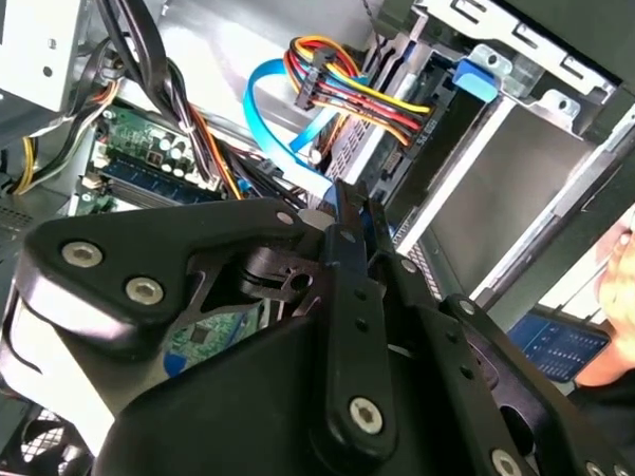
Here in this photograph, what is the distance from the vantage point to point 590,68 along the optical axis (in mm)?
146

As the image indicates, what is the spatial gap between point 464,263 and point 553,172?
2.94 inches

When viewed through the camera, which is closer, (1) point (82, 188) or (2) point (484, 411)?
(2) point (484, 411)

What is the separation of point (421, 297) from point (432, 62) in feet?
0.355

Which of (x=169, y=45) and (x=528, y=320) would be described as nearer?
(x=169, y=45)

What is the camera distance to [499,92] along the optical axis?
16.5 centimetres

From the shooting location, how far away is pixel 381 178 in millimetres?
186

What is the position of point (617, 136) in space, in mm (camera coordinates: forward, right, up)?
(161, 118, 40)

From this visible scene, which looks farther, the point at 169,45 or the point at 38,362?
the point at 169,45

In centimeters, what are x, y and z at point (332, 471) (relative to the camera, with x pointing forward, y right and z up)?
(6.1, 0.2, -3.4)

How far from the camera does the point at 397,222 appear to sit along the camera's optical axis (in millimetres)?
195

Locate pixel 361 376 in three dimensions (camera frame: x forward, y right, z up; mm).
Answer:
(70, 7, -23)

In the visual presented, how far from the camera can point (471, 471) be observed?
6.3 cm

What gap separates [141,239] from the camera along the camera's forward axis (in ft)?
0.263

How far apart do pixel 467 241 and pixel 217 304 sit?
199 millimetres

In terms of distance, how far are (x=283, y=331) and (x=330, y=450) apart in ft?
0.091

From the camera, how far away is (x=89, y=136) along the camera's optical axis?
0.312 m

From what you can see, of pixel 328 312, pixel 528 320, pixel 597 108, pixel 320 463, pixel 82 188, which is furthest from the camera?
pixel 528 320

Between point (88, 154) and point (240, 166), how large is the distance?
0.449ft

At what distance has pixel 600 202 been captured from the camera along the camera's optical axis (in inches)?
6.61

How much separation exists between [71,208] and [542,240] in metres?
0.345

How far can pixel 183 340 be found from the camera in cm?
41.3

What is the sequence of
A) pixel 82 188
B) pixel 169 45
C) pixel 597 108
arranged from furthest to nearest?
pixel 82 188
pixel 169 45
pixel 597 108
